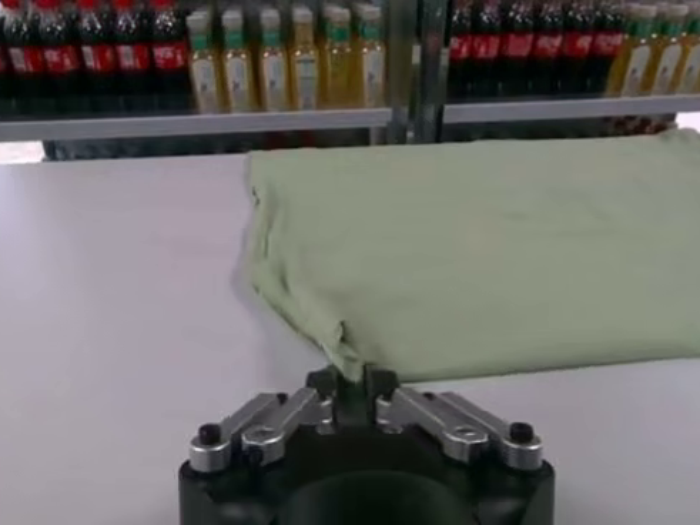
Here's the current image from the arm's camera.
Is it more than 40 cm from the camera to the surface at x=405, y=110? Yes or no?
yes
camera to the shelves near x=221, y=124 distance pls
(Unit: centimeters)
100.7 cm
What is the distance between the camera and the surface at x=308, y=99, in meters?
1.031 m
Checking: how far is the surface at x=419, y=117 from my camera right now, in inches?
38.1 in
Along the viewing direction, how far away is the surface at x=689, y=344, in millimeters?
280 mm
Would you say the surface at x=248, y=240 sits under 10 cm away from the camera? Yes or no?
no
